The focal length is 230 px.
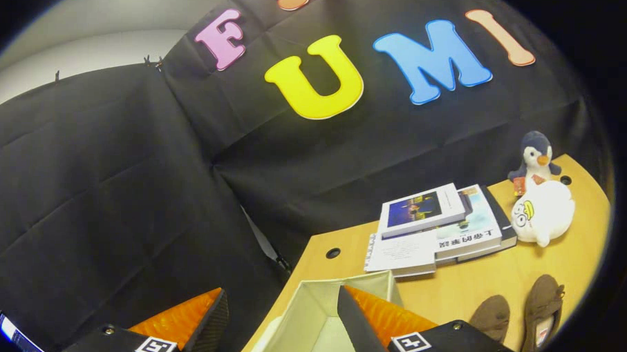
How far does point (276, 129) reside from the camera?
0.88m

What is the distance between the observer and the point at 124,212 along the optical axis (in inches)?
22.11

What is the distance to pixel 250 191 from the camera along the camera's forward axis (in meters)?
1.04

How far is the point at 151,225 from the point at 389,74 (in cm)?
102.3

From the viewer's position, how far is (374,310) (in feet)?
0.33

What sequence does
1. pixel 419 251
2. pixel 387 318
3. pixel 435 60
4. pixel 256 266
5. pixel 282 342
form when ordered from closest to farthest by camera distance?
pixel 387 318 < pixel 282 342 < pixel 419 251 < pixel 435 60 < pixel 256 266

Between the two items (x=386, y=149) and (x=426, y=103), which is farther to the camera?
(x=386, y=149)

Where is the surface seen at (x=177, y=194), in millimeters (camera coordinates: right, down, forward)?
(-537, 74, 783)

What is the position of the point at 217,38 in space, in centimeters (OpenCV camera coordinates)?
(-38.5, -72.2, 76.5)

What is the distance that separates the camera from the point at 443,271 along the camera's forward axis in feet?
1.41

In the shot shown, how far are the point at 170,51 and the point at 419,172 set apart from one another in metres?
1.32

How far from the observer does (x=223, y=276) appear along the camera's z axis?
821 millimetres

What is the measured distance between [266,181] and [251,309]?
2.322 ft

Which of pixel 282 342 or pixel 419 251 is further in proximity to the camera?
pixel 419 251

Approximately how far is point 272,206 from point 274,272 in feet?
1.42

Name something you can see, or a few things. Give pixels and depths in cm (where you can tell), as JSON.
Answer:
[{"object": "wooden table", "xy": [476, 284]}, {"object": "penguin plush", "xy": [536, 155]}, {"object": "white round plush", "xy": [545, 211]}, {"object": "cream storage box", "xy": [317, 346], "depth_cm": 35.8}]

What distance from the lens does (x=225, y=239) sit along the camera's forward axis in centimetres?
91.5

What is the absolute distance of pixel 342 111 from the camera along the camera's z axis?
777 millimetres
